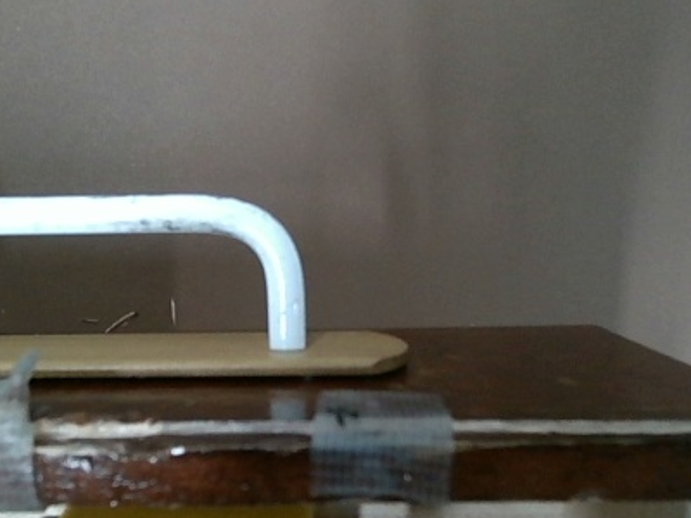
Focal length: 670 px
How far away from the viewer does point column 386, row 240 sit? About 28.0cm from the camera.
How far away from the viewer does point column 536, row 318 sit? About 28.9cm from the camera.
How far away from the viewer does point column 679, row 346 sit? About 29.5cm from the camera.
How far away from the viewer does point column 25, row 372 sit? About 11.5cm from the camera.
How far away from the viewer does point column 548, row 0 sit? About 27.0cm from the camera.
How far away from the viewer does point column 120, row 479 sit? About 9.7cm from the camera.
